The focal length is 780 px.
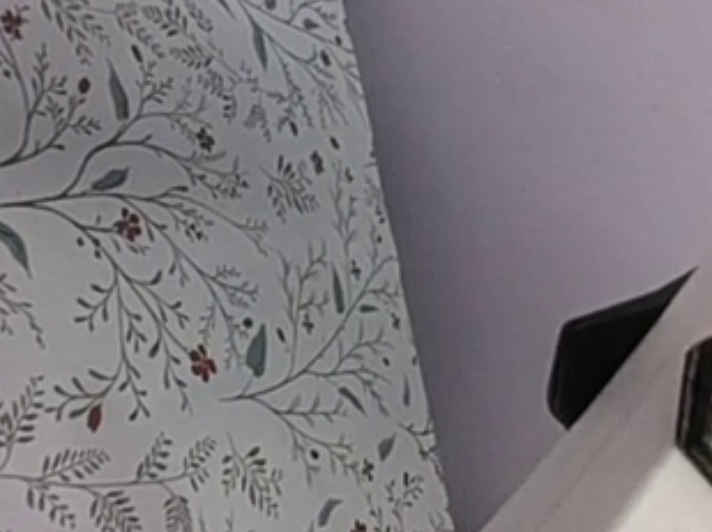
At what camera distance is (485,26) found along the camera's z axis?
26.22 inches

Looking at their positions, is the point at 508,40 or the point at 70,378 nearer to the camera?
the point at 70,378

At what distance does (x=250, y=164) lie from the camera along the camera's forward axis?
1.517ft

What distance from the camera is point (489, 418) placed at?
25.16 inches

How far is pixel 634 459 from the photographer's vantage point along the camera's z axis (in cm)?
10.0

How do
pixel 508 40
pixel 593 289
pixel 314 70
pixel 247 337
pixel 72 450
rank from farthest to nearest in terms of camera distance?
pixel 508 40, pixel 593 289, pixel 314 70, pixel 247 337, pixel 72 450

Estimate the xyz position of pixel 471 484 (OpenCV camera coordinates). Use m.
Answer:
(0.095, 0.185, 0.641)

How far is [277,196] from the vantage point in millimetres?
480

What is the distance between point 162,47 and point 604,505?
372 millimetres

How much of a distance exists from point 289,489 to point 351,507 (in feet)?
0.214

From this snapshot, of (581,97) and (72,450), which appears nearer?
(72,450)

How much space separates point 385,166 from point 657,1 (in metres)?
0.279

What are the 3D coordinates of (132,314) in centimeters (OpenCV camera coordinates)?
(-10.0, 2.2, 34.1)

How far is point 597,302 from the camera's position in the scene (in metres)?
0.608

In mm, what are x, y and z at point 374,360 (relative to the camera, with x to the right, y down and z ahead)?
(13, 65, 543)

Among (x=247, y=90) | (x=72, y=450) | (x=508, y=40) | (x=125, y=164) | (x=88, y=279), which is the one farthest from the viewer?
(x=508, y=40)

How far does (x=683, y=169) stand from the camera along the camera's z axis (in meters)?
0.584

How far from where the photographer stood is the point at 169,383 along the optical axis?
1.152 feet

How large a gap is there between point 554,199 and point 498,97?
0.335 ft

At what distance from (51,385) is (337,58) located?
1.322 ft

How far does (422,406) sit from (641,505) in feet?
1.650

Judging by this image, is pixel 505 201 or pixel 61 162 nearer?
pixel 61 162

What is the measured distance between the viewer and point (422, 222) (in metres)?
0.678
